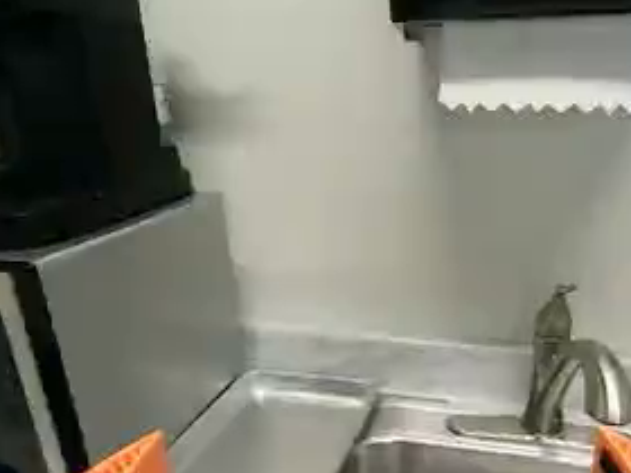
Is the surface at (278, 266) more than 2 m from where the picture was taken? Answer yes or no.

no

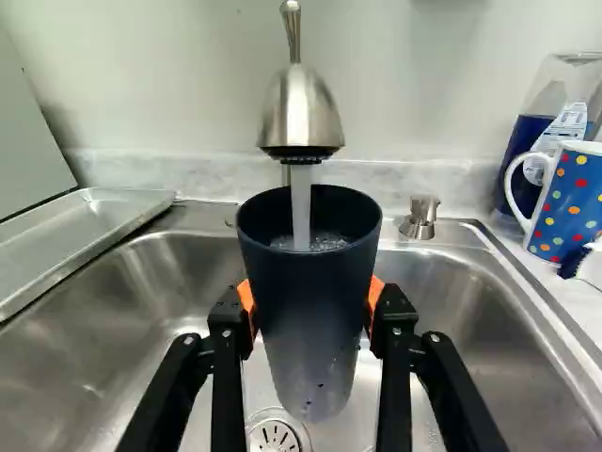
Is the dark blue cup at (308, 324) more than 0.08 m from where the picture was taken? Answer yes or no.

yes

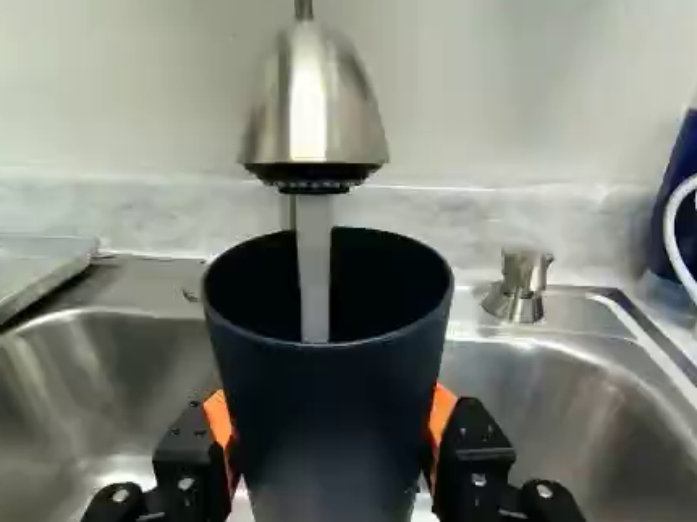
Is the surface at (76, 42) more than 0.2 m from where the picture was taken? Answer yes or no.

yes

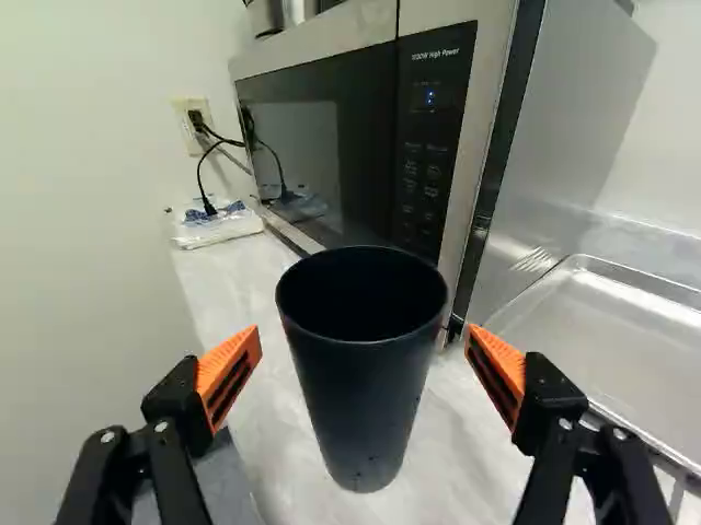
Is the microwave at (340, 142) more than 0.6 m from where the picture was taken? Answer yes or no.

no

